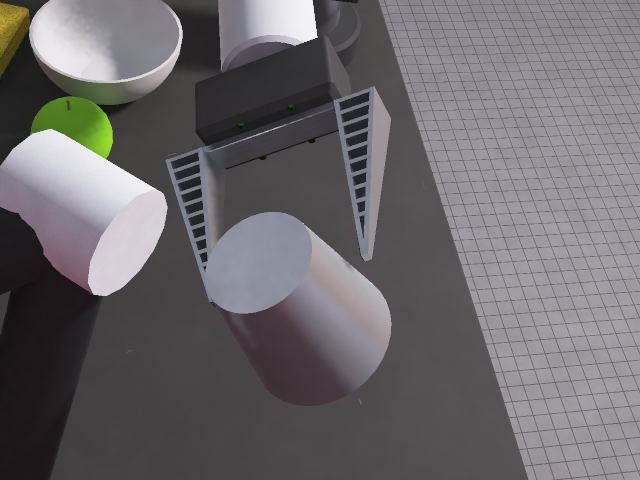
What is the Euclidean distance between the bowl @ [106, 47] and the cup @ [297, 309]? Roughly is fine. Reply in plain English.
About 21 in.

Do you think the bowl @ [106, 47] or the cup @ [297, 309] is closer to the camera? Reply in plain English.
The cup is closer.

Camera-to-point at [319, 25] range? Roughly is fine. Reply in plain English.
Close to 37 in.

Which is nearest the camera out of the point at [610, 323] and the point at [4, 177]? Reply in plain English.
That's the point at [4, 177].

